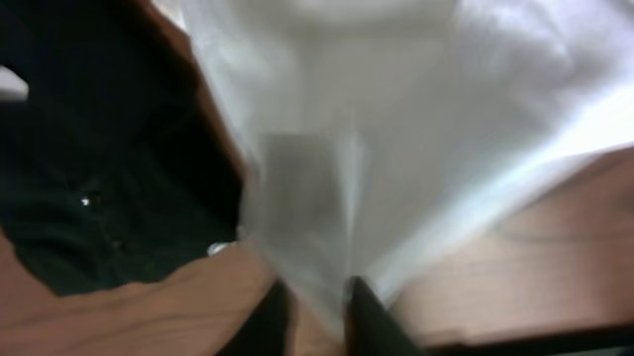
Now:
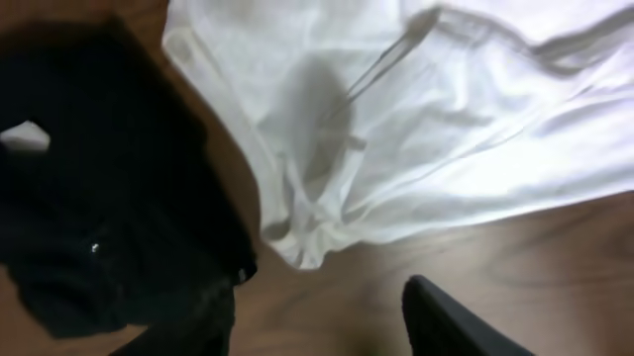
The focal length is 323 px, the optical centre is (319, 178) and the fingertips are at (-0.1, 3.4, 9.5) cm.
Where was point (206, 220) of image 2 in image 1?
[197, 170]
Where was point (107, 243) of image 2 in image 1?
[99, 197]
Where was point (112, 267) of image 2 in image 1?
[107, 222]
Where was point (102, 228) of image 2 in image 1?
[92, 181]
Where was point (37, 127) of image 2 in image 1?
[13, 74]
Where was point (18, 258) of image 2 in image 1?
[9, 214]
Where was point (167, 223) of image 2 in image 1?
[159, 175]
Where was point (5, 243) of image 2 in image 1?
out of view
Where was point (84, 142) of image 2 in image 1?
[65, 90]
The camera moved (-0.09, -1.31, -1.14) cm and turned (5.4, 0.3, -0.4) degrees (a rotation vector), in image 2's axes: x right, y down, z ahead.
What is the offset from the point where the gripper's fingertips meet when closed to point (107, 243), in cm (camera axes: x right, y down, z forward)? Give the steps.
In image 1: (99, 197)
Lens distortion: small
Without the rotation = (99, 197) rotated by (-5.4, -0.3, 0.4) degrees = (94, 226)
Parallax in y = 226 - 243 = -17 px
Pixels from centre = 226 - 178 = 48 px
Depth = (focal length × move down - pixels from centre × move ahead) / parallax = (323 × (-1.31) - 48 × (-1.14)) / (-17) = (-423.13 - (-54.72)) / (-17) = -368.41 / (-17) = 21.7 cm
Right of the camera ≈ -14.5 cm
Down from the camera ≈ 4.4 cm
Offset = (right, down, depth) - fingertips = (-14.5, 4.4, 21.7) - (-0.1, 3.4, 9.5) = (-14.4, 1.0, 12.2) cm
Would the fingertips close on that exact spot? no
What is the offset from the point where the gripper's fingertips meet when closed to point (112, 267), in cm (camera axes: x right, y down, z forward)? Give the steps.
In image 1: (107, 222)
Lens distortion: small
Without the rotation = (107, 222) rotated by (-5.4, -0.3, 0.4) degrees = (100, 252)
Parallax in y = 252 - 267 = -15 px
Pixels from centre = 252 - 178 = 74 px
Depth = (focal length × move down - pixels from centre × move ahead) / parallax = (323 × (-1.31) - 74 × (-1.14)) / (-15) = (-423.13 - (-84.36)) / (-15) = -338.77 / (-15) = 22.6 cm
Right of the camera ≈ -14.7 cm
Down from the camera ≈ 6.3 cm
Offset = (right, down, depth) - fingertips = (-14.7, 6.3, 22.6) - (-0.1, 3.4, 9.5) = (-14.6, 2.9, 13.1) cm
Would the fingertips close on that exact spot? no
